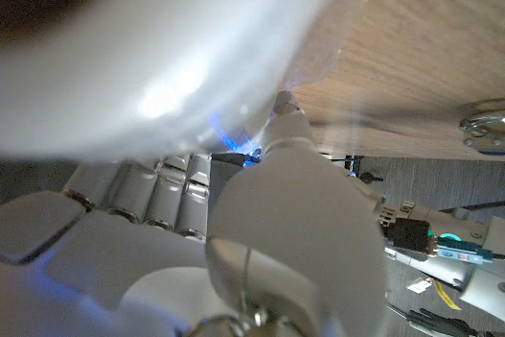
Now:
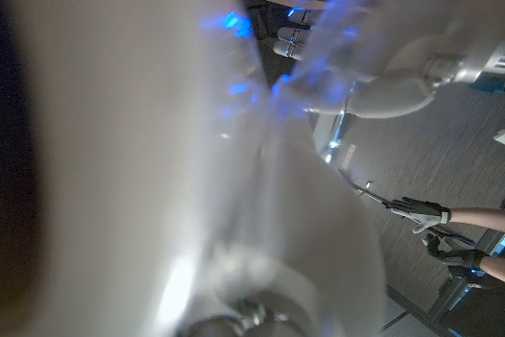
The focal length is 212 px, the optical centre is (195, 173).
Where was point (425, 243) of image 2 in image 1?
out of view
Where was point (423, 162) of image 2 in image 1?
hidden
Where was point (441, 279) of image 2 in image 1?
out of view
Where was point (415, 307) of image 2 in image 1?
out of view
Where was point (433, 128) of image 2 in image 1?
hidden
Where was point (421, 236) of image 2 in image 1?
out of view
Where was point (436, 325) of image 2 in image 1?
out of view
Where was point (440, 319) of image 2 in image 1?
out of view
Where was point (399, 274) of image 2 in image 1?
out of view
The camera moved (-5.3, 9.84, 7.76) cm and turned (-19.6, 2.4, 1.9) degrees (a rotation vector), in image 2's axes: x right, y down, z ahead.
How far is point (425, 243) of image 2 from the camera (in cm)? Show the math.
In image 1: out of view, so can't triangulate
Estimated depth: about 161.2 cm
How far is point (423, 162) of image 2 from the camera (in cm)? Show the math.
In image 1: hidden, so can't triangulate
Estimated depth: about 155.0 cm
